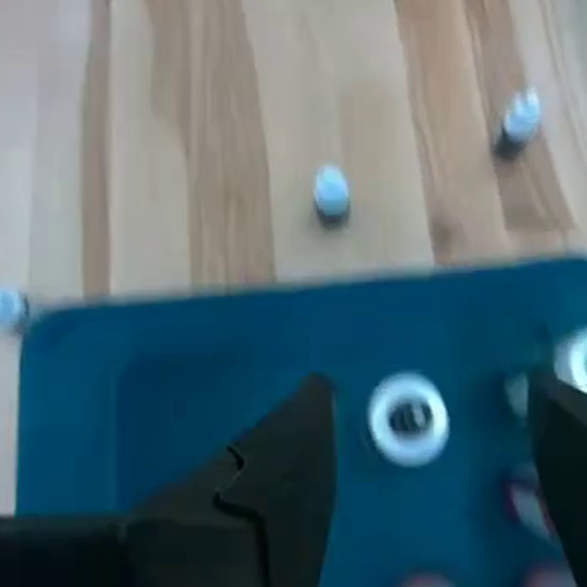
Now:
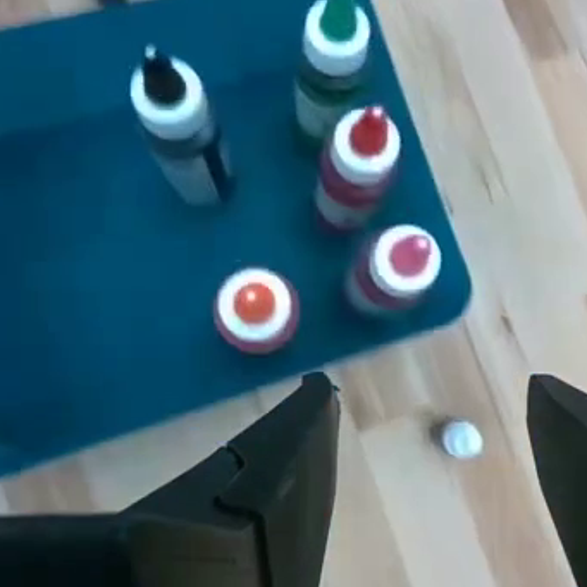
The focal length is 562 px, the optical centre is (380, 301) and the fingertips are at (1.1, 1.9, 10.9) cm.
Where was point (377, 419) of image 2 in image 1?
out of view
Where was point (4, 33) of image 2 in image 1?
[228, 298]
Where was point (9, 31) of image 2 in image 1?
[233, 298]
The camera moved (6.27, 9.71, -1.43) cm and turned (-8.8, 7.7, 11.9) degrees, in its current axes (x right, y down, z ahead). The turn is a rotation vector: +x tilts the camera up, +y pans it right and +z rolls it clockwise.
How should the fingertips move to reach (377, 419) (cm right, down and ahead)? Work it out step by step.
Same point in image 1: out of view, so can't triangulate
Depth: about 30.7 cm
Right of the camera = (x - centre x) * depth / focal length = (377 - 380) * 30.7 / 562 = -0.2 cm
Down from the camera = (y - centre y) * depth / focal length = (419 - 301) * 30.7 / 562 = 6.4 cm
From the fingertips = (right, down, depth) - fingertips = (-0.2, 6.4, 30.7) - (1.1, 1.9, 10.9) = (-1.3, 4.5, 19.8) cm
Between the fingers? no
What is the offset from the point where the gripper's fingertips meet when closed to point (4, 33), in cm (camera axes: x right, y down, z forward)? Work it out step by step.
Same point in image 1: (228, 298)
Lens distortion: small
Without the rotation = (228, 298) rotated by (8.8, -7.7, -11.9) degrees = (136, 251)
Parallax in y = 251 - 33 = 218 px
Pixels from centre = 251 - 301 = -50 px
Depth = (focal length * move down - pixels from centre * move ahead) / parallax = (562 * 9.71 - (-50) * (-1.43)) / 218 = (5457.02 - 71.5) / 218 = 5385.52 / 218 = 24.7 cm
Right of the camera: about -16.8 cm
Down from the camera: about -11.9 cm
From the fingertips = (right, down, depth) - fingertips = (-16.8, -11.9, 24.7) - (1.1, 1.9, 10.9) = (-17.9, -13.8, 13.8) cm
Between the fingers? no
